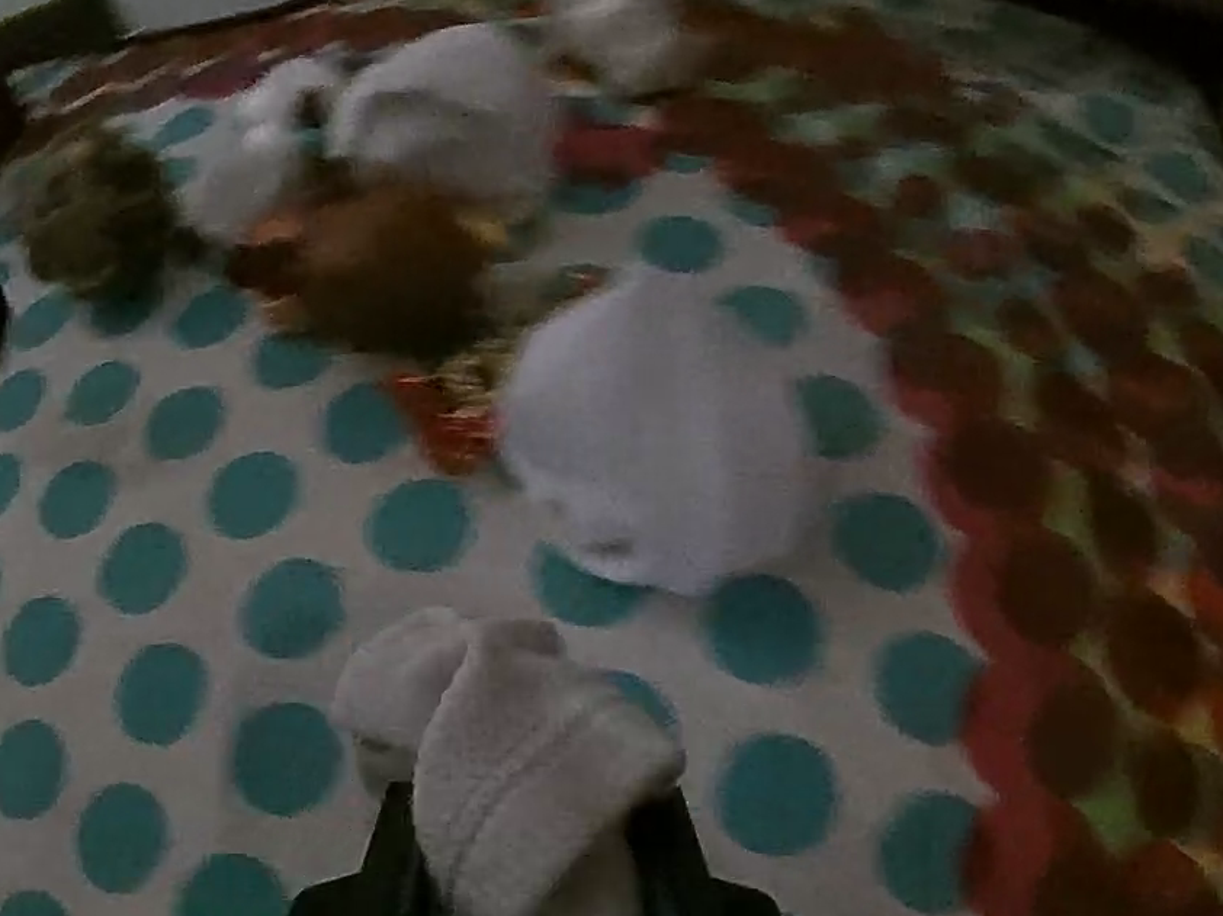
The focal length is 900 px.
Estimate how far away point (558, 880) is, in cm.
9.5
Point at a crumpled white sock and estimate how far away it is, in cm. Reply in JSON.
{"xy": [510, 748], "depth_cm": 10.3}
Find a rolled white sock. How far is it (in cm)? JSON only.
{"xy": [655, 428], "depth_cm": 15.9}
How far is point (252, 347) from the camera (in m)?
0.229
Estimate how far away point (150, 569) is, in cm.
20.0
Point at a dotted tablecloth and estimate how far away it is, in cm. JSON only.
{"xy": [191, 530], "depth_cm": 20.4}
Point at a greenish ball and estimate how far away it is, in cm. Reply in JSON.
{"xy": [96, 211], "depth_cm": 20.9}
